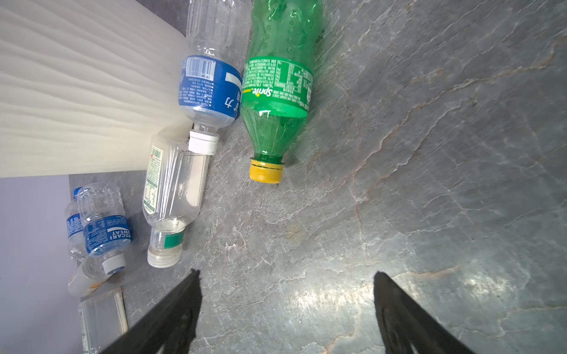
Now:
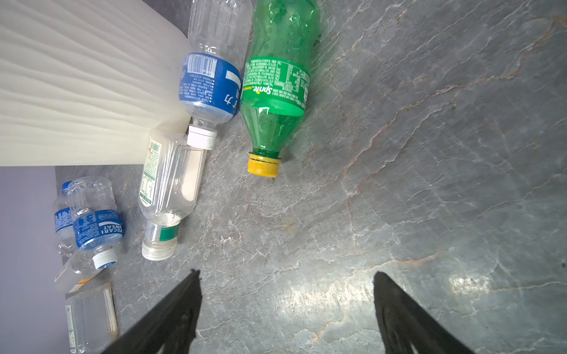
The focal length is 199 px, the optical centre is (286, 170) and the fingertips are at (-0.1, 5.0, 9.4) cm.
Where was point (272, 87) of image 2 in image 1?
[272, 88]
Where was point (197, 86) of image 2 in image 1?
[196, 90]
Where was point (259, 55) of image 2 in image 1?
[258, 55]
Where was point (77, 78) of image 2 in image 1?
[76, 87]
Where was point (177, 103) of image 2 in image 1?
[177, 109]
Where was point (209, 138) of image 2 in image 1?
[210, 143]
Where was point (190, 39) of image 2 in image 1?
[188, 41]
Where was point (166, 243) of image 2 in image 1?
[171, 250]
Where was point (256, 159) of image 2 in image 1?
[258, 165]
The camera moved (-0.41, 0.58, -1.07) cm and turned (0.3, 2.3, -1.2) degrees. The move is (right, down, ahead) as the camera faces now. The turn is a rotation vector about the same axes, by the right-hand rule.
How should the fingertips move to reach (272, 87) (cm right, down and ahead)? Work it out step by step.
Match in image 1: (272, 88)
Lens distortion: small
Without the rotation = (272, 88) rotated by (-0.3, -2.3, 1.2) degrees = (266, 89)
Disparity in x = 266 - 272 = -6 px, too small to triangulate
Depth: about 16.2 cm
Right of the camera: about -1.2 cm
Down from the camera: about -6.4 cm
Offset = (right, down, depth) - fingertips = (-1.2, -6.4, 16.2) - (-0.1, 5.0, 9.4) = (-1.1, -11.4, 6.8) cm
Between the fingers? no
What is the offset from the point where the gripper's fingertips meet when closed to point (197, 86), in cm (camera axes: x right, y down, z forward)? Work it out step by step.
Match in image 1: (196, 90)
Lens distortion: small
Without the rotation = (196, 90) rotated by (-0.3, -2.3, 1.2) degrees = (188, 88)
Disparity in x = 188 - 197 = -9 px, too small to triangulate
Depth: about 20.2 cm
Right of the camera: about -9.1 cm
Down from the camera: about -8.0 cm
Offset = (right, down, depth) - fingertips = (-9.1, -8.0, 20.2) - (-0.1, 5.0, 9.4) = (-9.0, -13.0, 10.8) cm
Between the fingers? no
